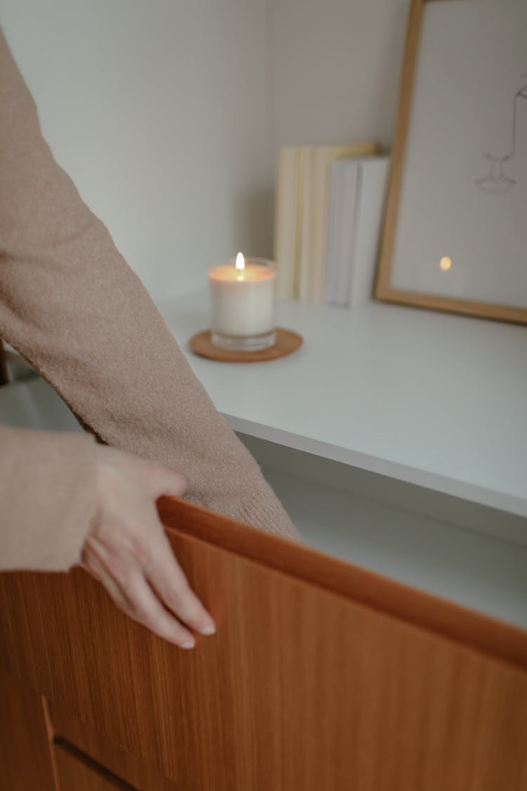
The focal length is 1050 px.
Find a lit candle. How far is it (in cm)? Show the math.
Position in the image: (242, 304)
Opposite edges: (240, 252), (242, 350)
Span in the image = √((242 - 240)² + (350 - 252)²) = 98 px
Real span ≈ 11.1 cm
Distance = focal length · real span / span in the image = 1050 · 11.1 / 98 = 118.9 cm
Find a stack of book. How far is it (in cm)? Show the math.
Position in the image: (328, 221)
Opposite edges: (322, 302), (334, 147)
Span in the image = √((334 - 322)² + (302 - 147)²) = 155 px
Real span ≈ 19.8 cm
Distance = focal length · real span / span in the image = 1050 · 19.8 / 155 = 134.1 cm
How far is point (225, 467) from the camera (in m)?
0.97
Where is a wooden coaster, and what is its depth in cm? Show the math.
Position in the image: (230, 356)
Opposite edges: (192, 349), (301, 345)
Span in the image = √((301 - 192)² + (349 - 345)²) = 109 px
Real span ≈ 12.4 cm
Distance = focal length · real span / span in the image = 1050 · 12.4 / 109 = 119.4 cm
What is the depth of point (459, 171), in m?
1.28
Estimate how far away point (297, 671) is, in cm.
79.5
